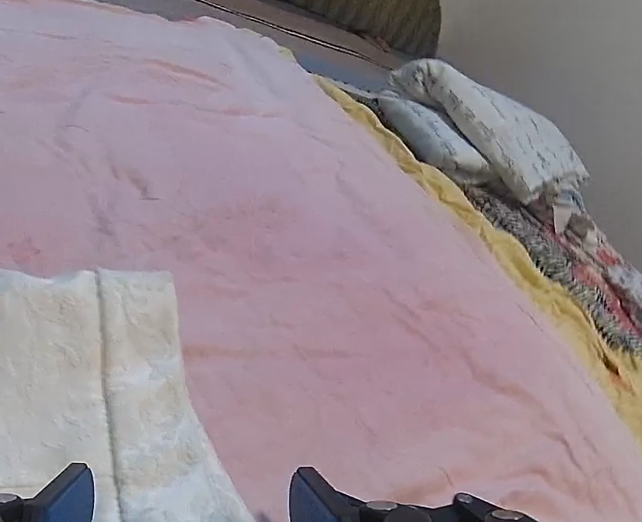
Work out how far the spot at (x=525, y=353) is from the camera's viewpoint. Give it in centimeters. 52.1 centimeters
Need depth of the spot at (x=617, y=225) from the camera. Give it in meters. 1.857 meters
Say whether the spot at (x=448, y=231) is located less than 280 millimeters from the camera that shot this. no
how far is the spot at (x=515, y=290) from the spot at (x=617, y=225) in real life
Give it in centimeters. 146.6 centimeters
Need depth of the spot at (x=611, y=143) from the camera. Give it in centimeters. 185.5 centimeters
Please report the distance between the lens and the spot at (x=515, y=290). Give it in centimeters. 65.6 centimeters
